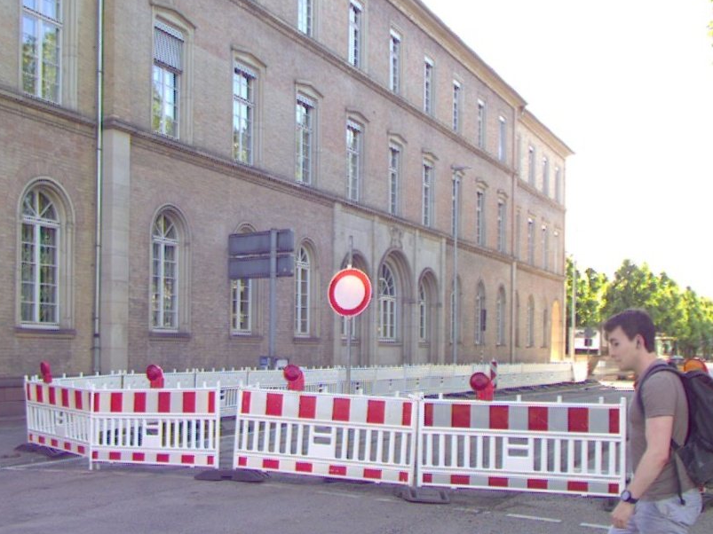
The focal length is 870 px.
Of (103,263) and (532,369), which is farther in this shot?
(532,369)

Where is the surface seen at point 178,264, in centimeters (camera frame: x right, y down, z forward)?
(-414, -5, 2012)

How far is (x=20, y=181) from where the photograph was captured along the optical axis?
52.4 ft

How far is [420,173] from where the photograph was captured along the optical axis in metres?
34.8

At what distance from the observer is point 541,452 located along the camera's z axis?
14.1 m

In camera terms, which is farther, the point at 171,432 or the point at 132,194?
the point at 132,194

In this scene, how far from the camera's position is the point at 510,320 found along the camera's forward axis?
147 ft

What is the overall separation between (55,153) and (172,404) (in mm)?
8329

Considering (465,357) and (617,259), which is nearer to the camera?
(465,357)

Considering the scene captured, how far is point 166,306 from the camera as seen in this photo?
66.4 ft

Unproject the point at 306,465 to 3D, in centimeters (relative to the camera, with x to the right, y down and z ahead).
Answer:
(-57, 217, 983)

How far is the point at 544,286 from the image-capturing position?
5318 cm

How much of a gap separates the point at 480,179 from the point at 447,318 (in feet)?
22.7

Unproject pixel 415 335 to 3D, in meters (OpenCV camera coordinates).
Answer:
(2.26, 2.60, 34.22)

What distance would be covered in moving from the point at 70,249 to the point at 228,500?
10211 mm

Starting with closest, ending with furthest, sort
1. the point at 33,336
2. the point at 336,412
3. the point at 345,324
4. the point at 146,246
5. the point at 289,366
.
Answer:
the point at 336,412, the point at 33,336, the point at 146,246, the point at 289,366, the point at 345,324

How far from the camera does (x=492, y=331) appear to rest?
139 feet

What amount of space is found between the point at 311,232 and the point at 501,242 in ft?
65.0

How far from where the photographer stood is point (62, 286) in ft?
55.7

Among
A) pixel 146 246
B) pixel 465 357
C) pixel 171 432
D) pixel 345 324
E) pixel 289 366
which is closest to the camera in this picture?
pixel 171 432

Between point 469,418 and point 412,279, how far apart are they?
76.9 ft

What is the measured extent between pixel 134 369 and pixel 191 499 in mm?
7377

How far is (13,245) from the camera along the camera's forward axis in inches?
620
